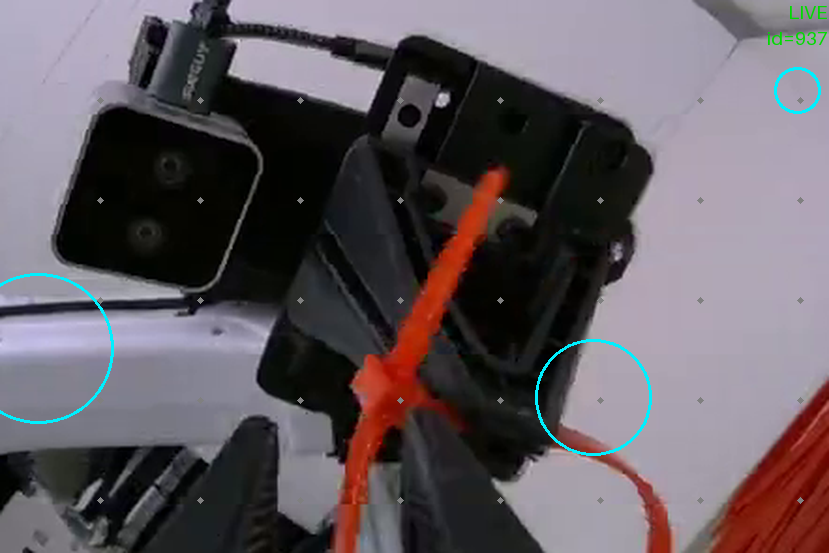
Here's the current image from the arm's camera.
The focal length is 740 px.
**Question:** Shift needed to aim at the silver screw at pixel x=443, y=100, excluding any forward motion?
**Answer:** right: 2.6 cm, up: 0.9 cm

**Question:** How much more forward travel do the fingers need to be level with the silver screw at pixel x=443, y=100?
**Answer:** 11.1 cm

